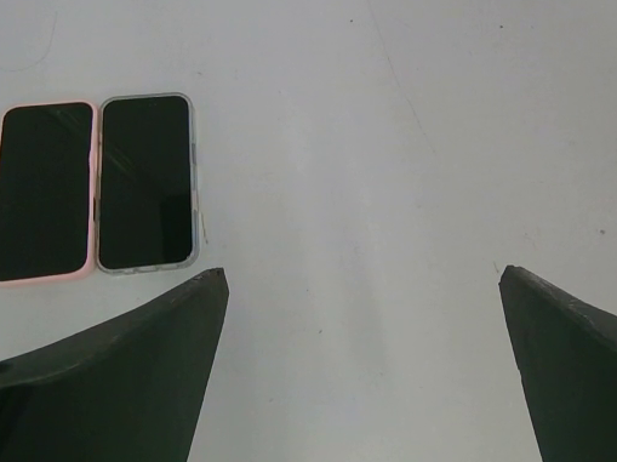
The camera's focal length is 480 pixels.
Prompt: Is the Euclidean distance from the gripper fingertips to the pink phone at pixel (43, 235) greater than 70 cm? (Y/N)
Response: N.

Prompt: Say left or right: where is the gripper relative to the pink-cased phone at pixel (89, 266) in the picture?
Response: Right.

Prompt: Does moving the gripper forward 20 cm result in the fingertips passing the pink-cased phone at pixel (89, 266)? (Y/N)
Response: Y.

